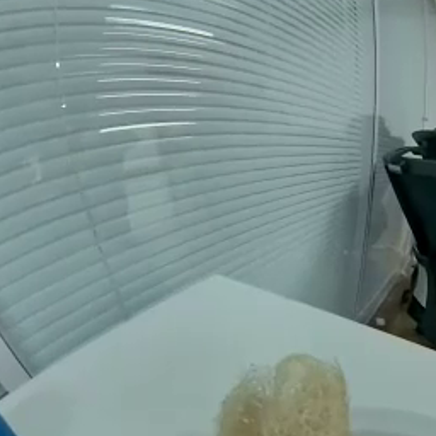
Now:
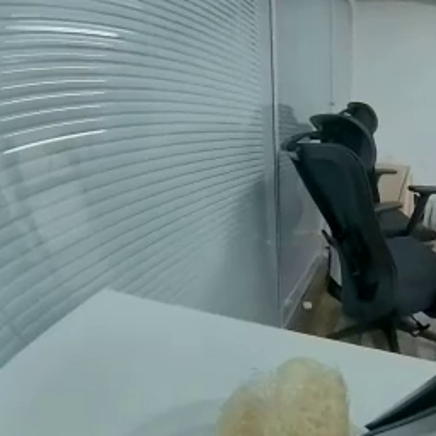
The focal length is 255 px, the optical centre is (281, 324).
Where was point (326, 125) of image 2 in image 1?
[431, 141]
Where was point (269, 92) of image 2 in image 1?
[370, 102]
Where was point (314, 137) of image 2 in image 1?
[417, 152]
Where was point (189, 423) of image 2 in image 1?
hidden
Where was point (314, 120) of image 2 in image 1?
[417, 135]
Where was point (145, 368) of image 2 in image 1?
[265, 363]
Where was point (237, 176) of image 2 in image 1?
[334, 184]
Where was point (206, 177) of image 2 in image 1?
[308, 182]
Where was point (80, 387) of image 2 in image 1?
[193, 371]
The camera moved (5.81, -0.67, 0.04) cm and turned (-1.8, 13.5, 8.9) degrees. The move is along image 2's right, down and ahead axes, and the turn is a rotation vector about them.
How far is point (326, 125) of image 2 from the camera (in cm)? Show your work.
In image 1: (431, 141)
Lens distortion: too large to triangulate
Depth ≈ 61.5 cm
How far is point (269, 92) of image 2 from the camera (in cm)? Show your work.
In image 1: (370, 102)
Lens distortion: too large to triangulate
Depth ≈ 69.9 cm
